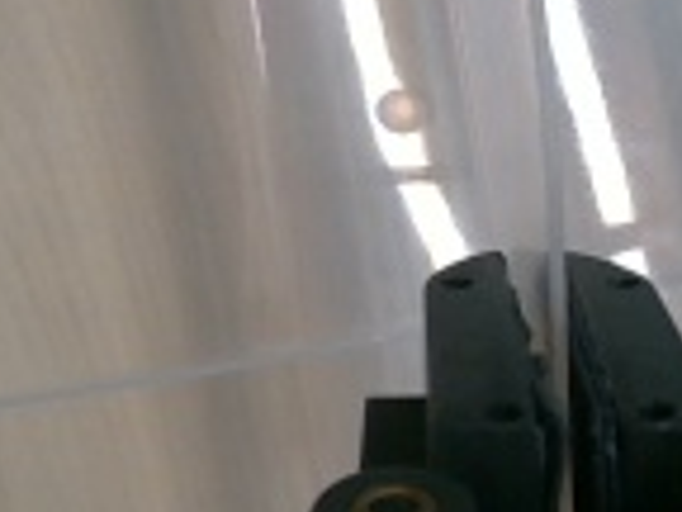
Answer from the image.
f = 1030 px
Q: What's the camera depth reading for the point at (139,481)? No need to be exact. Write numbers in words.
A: twenty-seven centimetres
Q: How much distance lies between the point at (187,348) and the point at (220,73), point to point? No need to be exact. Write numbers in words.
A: eight centimetres
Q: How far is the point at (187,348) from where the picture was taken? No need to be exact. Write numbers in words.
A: twenty-eight centimetres
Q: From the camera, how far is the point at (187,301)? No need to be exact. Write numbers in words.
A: twenty-eight centimetres
